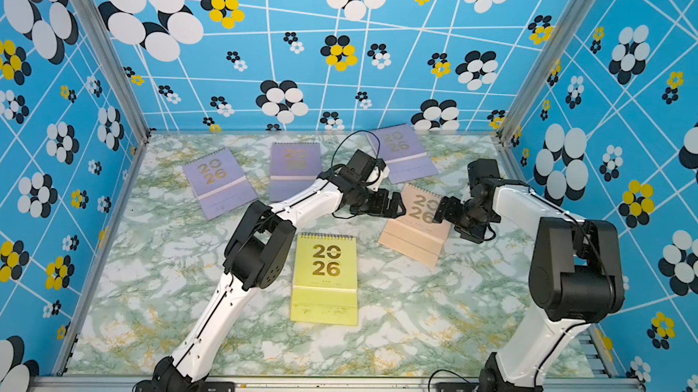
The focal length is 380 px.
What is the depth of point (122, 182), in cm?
115.7
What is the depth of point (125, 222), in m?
1.023
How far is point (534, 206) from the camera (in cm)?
60.9
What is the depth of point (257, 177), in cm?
111.7
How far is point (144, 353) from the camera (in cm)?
82.1
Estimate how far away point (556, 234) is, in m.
0.514
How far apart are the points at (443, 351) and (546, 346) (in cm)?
29.1
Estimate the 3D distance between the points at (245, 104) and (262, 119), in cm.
7.6
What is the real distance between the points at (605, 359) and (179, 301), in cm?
97.2
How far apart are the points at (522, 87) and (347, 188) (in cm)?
71.4
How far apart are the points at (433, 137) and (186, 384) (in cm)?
97.8
